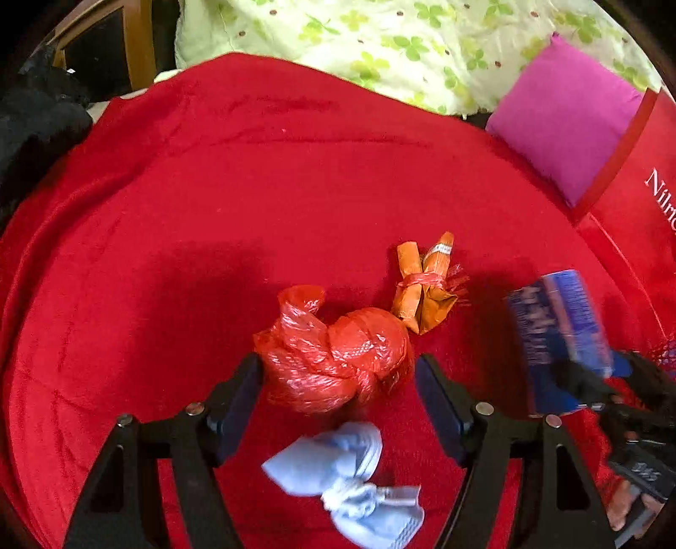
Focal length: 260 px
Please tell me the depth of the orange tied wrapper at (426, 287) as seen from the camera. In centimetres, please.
15.5
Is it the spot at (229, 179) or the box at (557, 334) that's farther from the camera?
spot at (229, 179)
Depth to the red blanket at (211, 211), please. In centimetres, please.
20.1
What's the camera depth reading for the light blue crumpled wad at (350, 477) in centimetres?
9.6
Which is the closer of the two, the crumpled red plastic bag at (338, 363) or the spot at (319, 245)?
crumpled red plastic bag at (338, 363)
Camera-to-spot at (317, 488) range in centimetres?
9.1
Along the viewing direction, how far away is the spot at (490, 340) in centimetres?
16.3
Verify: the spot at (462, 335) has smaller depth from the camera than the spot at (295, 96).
yep
